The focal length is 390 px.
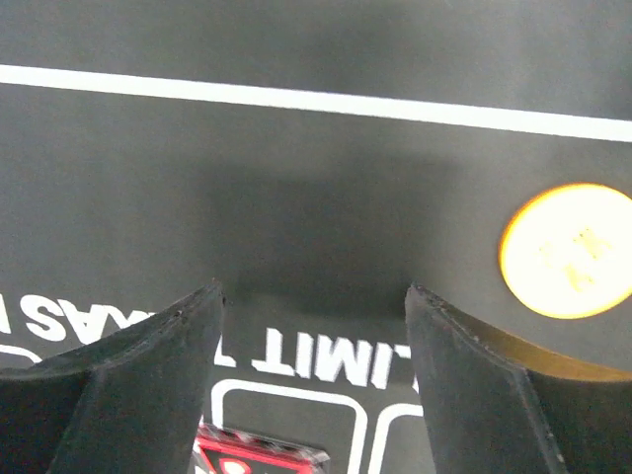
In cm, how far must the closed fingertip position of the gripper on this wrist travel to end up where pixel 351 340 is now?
3.0

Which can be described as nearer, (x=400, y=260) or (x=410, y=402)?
(x=400, y=260)

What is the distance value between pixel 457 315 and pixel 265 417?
0.387 feet

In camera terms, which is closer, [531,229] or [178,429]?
[178,429]

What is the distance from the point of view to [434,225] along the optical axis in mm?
141

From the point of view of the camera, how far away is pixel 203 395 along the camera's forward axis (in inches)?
4.99

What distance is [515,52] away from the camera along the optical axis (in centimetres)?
11.9

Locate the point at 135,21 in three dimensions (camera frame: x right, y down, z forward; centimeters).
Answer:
(-6.0, -7.3, 12.8)

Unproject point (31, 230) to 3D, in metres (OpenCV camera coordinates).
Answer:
(-0.120, -0.004, 0.161)

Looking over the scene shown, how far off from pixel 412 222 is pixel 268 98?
0.067 m

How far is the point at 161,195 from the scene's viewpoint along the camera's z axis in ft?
0.488

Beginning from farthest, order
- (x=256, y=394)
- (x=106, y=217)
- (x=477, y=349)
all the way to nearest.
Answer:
(x=256, y=394), (x=106, y=217), (x=477, y=349)

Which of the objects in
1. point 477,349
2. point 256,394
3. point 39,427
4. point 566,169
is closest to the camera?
point 39,427

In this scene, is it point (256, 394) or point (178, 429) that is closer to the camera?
point (178, 429)

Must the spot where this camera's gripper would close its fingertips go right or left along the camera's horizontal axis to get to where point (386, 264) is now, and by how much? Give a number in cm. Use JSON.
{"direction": "right", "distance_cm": 2.8}

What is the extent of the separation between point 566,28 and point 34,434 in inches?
6.29

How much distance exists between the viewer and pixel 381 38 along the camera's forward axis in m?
0.122

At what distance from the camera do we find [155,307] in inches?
6.61

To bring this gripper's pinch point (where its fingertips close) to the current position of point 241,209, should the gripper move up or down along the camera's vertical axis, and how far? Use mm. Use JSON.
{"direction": "up", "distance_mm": 32}

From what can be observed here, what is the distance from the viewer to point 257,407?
0.182 meters

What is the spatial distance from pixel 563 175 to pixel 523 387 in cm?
9.5

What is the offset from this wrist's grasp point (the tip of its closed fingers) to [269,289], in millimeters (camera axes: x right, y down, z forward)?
(-18, 0, 9)

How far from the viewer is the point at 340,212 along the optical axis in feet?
0.471

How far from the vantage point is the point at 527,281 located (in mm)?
143

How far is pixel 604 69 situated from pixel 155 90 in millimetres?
146

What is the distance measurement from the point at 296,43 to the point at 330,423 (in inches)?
6.30

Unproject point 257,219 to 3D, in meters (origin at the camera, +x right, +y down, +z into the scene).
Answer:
(-0.023, -0.008, 0.148)
